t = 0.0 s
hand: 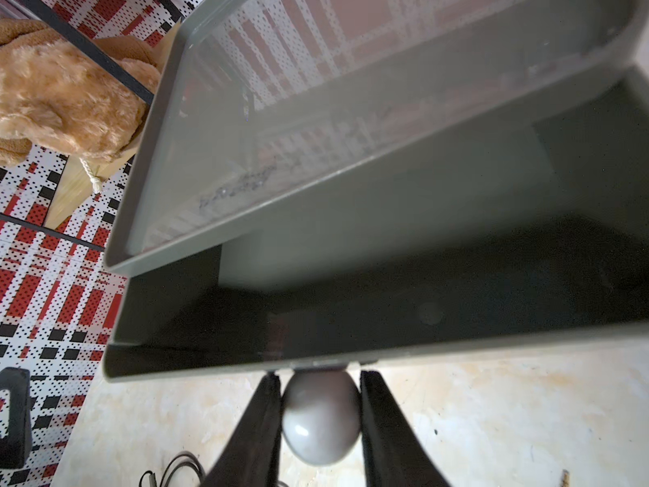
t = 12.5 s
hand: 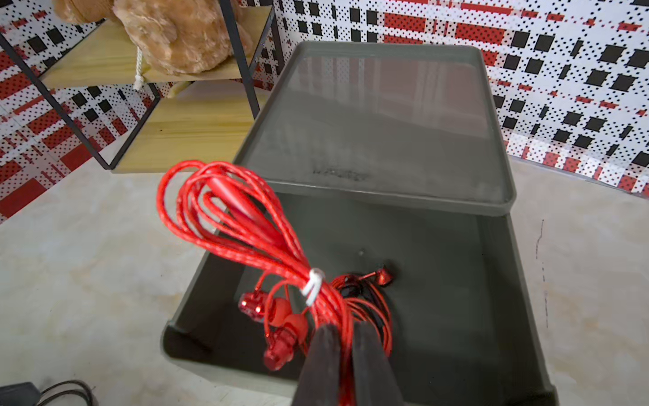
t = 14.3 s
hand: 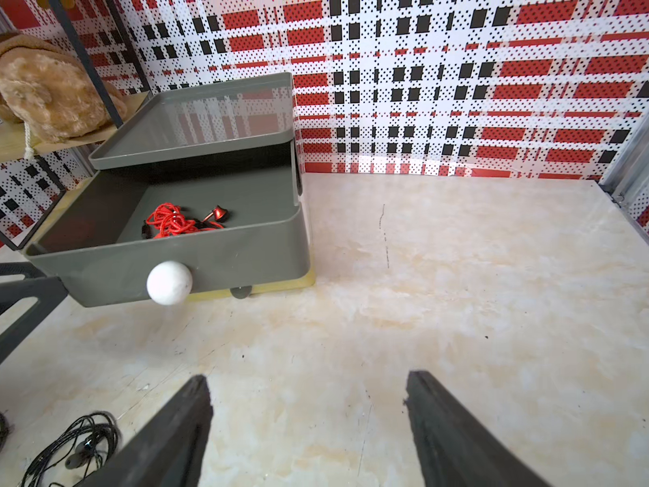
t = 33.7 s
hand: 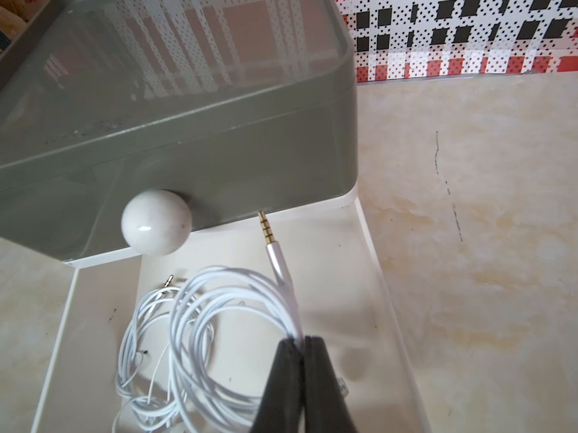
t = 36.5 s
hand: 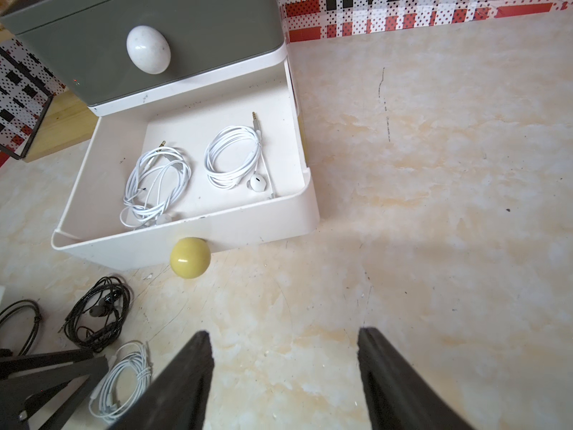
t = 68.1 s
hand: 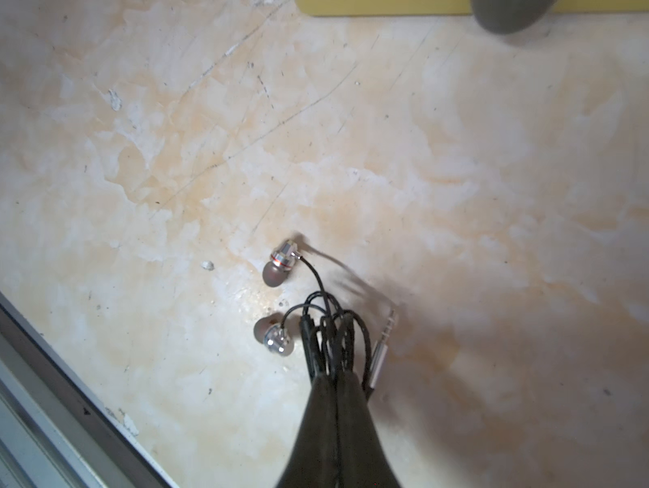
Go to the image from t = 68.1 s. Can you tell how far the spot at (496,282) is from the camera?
4.5 inches.

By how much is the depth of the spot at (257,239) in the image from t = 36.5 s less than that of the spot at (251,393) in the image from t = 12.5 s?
5.6 inches.

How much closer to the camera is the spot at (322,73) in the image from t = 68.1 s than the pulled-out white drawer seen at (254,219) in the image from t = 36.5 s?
1.1 inches.

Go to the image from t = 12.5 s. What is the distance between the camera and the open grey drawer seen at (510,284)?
7.2 inches.

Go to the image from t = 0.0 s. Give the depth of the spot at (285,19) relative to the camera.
5.7 inches.

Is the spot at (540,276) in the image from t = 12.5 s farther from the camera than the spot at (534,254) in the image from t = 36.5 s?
Yes.

